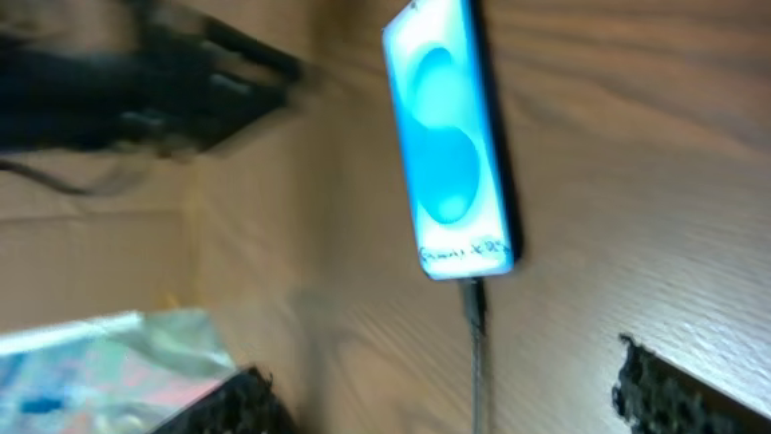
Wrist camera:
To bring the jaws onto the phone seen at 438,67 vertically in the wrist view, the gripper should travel 2.3 inches up.
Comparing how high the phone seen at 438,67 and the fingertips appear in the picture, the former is higher.
